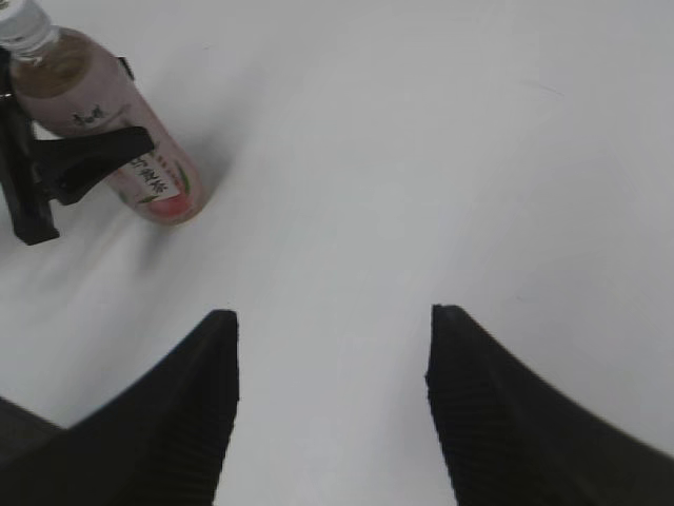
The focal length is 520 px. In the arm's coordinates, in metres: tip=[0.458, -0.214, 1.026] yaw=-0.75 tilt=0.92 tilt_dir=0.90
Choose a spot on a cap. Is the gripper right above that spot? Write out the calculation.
Cap: at (24, 21)
Spot straight below the gripper: (371, 451)
Gap right in the image ≈ -0.158 m
Gap up in the image ≈ 0.184 m
Image right, in the arm's axes = (cos(yaw), sin(yaw)) = (cos(-0.75), sin(-0.75)) = (0.732, -0.682)
Image up, in the arm's axes = (-sin(yaw), cos(yaw)) = (0.682, 0.732)
Move = gap right · image right + gap up · image up = -0.158 · (0.732, -0.682) + 0.184 · (0.682, 0.732) = (0.010, 0.242) m
New position = tip + move = (0.458, -0.214) + (0.010, 0.242) = (0.468, 0.028) m
Distance to move = √(0.010² + 0.242²) = 0.242 m
Lined up (within 0.02 m)? 0.242 ≥ 0.02, so no
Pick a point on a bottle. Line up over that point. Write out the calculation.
Bottle: at (71, 84)
Spot straight below the gripper: (371, 451)
Gap right in the image ≈ -0.153 m
Gap up in the image ≈ 0.177 m
Image right, in the arm's axes = (cos(yaw), sin(yaw)) = (cos(-0.75), sin(-0.75)) = (0.732, -0.682)
Image up, in the arm's axes = (-sin(yaw), cos(yaw)) = (0.682, 0.732)
Move = gap right · image right + gap up · image up = -0.153 · (0.732, -0.682) + 0.177 · (0.682, 0.732) = (0.009, 0.234) m
New position = tip + move = (0.458, -0.214) + (0.009, 0.234) = (0.467, 0.020) m
Distance to move = √(0.009² + 0.234²) = 0.234 m
Lined up before the move (within 0.02 m)? 0.234 ≥ 0.02, so no
